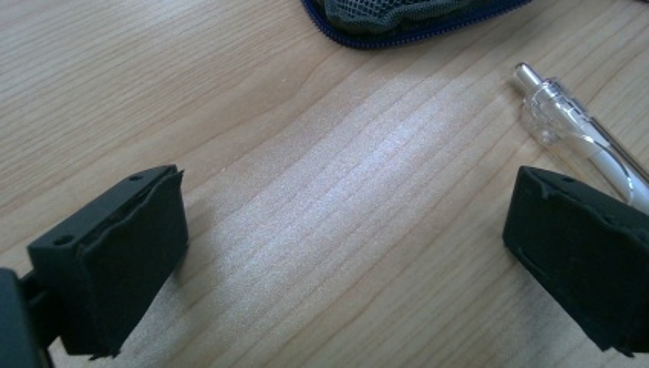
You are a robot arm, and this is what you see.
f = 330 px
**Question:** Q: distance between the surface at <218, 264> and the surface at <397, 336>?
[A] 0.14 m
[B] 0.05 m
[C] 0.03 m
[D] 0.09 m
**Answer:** [B]

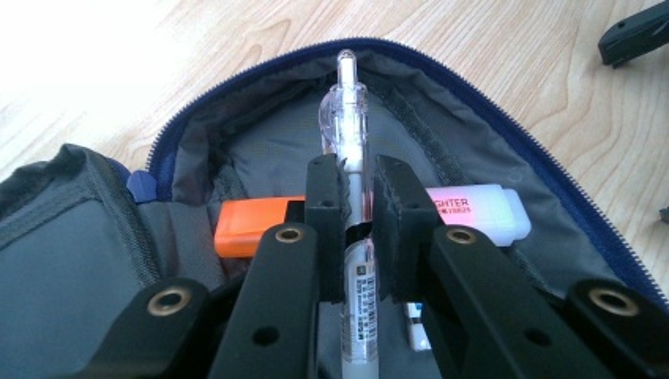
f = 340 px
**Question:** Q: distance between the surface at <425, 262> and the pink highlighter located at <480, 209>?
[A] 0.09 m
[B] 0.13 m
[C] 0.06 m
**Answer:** [C]

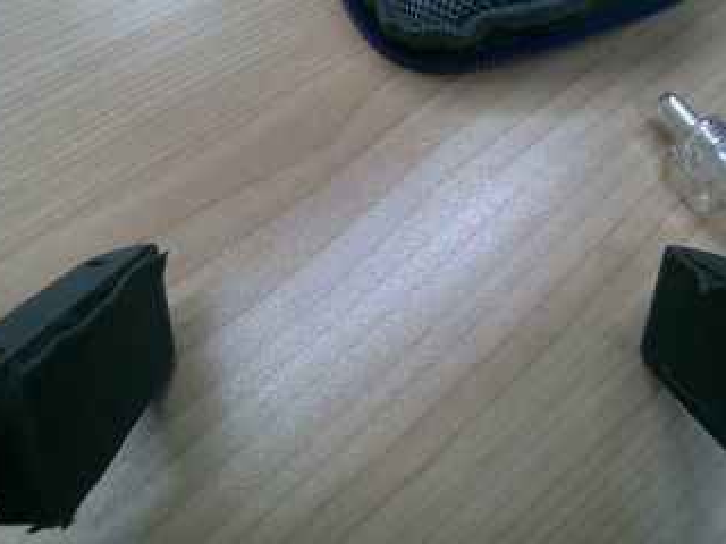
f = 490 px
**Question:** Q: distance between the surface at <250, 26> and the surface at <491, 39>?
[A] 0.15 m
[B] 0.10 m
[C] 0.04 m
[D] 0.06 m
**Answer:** [D]

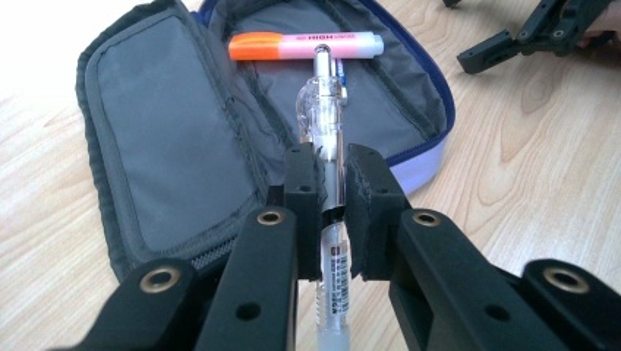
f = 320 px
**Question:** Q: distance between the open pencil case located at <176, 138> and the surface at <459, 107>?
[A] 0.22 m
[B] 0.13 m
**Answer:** [A]

